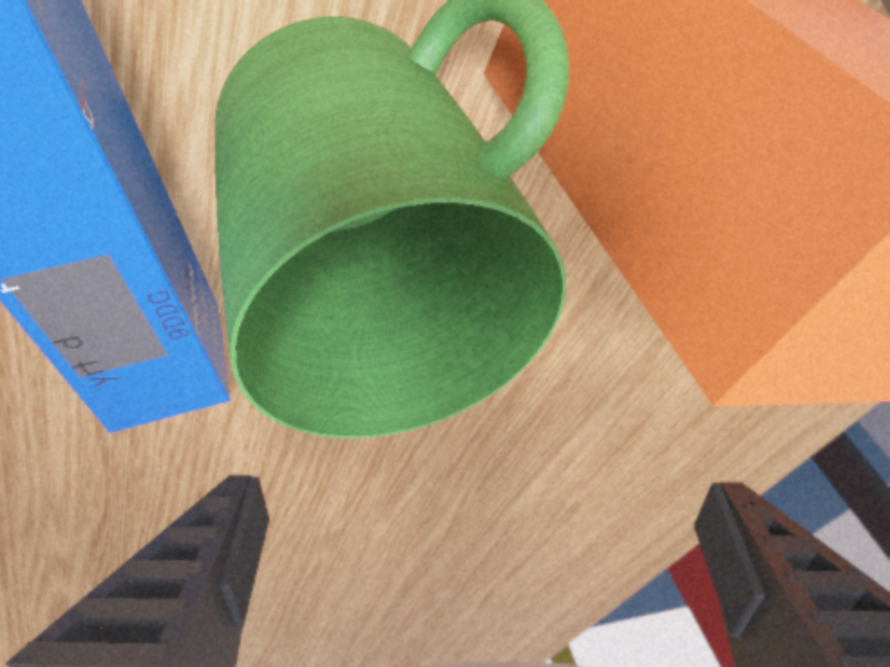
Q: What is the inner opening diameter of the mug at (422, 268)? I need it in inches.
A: 3.4
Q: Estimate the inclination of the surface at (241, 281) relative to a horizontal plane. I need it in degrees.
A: 90
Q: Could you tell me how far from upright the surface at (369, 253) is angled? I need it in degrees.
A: 4
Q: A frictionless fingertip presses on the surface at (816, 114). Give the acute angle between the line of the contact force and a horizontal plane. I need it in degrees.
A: 0
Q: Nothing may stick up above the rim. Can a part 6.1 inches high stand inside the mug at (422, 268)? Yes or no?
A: no
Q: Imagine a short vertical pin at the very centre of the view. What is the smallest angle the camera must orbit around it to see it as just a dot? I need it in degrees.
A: 52
